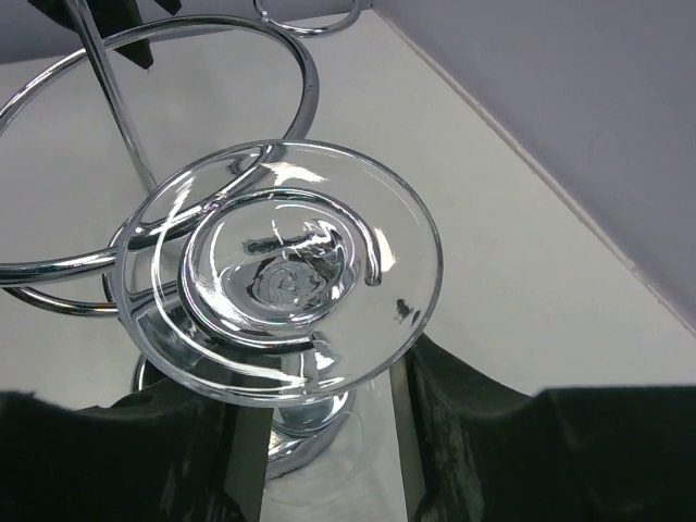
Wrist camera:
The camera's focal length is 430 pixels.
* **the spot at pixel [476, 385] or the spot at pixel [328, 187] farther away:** the spot at pixel [328, 187]
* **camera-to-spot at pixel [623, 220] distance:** 0.415m
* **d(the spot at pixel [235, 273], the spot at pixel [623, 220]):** 0.432m
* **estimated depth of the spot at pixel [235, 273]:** 0.102m
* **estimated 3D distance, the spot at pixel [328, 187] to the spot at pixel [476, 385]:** 0.060m
